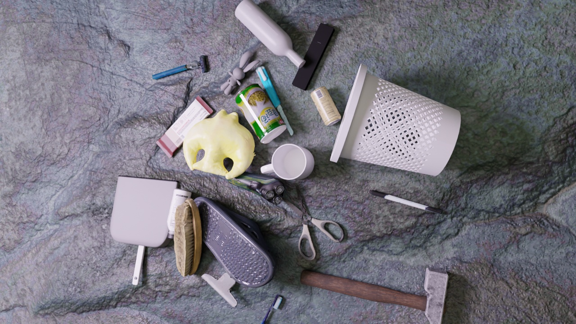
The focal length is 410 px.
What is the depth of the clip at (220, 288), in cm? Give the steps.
Edges: (203, 274), (236, 305)
Real span across the line of sight ≈ 10.5 cm
Span in pixels = √((236 - 203)² + (305 - 274)²) = 45 px
Distance from the camera = focal length · real span / span in pixels = 410 · 10.5 / 45 = 95.7 cm
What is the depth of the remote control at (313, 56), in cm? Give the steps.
Edges: (328, 24), (297, 87)
Real span across the line of sight ≈ 15.6 cm
Span in pixels = √((328 - 297)² + (87 - 24)²) = 70 px
Distance from the camera = focal length · real span / span in pixels = 410 · 15.6 / 70 = 91.4 cm
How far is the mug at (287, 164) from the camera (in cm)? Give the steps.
Edges: (261, 167), (314, 167)
Real span across the line of sight ≈ 11.4 cm
Span in pixels = 314 - 261 = 53 px
Distance from the camera = focal length · real span / span in pixels = 410 · 11.4 / 53 = 88.2 cm
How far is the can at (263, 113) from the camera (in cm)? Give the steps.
Edges: (245, 88), (276, 137)
Real span across the line of sight ≈ 13.0 cm
Span in pixels = √((276 - 245)² + (137 - 88)²) = 58 px
Distance from the camera = focal length · real span / span in pixels = 410 · 13.0 / 58 = 91.9 cm
